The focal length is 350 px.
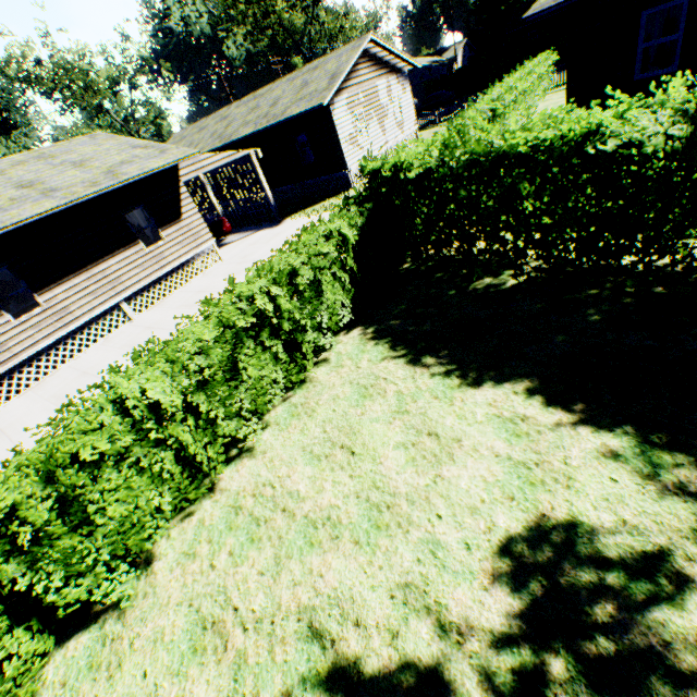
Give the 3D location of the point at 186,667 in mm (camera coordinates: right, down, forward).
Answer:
(-1767, 3481, 3809)

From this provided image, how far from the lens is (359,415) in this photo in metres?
5.96

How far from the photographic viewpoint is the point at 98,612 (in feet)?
15.2

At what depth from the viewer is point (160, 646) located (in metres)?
4.06

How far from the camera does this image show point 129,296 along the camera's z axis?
13.9 meters

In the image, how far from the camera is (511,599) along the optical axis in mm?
3377

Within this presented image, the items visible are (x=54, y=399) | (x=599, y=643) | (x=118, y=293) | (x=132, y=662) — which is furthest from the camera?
(x=118, y=293)

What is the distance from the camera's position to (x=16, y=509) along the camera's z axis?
146 inches

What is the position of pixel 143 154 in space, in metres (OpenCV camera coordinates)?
(-8.35, -7.91, 14.18)

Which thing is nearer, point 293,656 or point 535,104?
point 293,656

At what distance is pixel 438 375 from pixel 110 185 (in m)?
12.8

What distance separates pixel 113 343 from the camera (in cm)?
1279

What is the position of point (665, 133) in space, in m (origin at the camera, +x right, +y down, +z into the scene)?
(4.18, -2.84, 4.59)

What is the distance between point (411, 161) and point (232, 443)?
6.74 metres

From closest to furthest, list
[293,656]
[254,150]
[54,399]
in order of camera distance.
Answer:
[293,656] → [54,399] → [254,150]

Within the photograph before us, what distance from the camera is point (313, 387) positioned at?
22.9 feet

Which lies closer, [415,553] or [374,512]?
[415,553]

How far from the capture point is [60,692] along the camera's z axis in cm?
402

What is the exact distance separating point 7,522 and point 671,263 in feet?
29.8

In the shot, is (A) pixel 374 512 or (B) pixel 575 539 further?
(A) pixel 374 512

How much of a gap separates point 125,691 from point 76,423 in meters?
2.99

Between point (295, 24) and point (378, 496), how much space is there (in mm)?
71117

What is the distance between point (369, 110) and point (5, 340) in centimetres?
2125
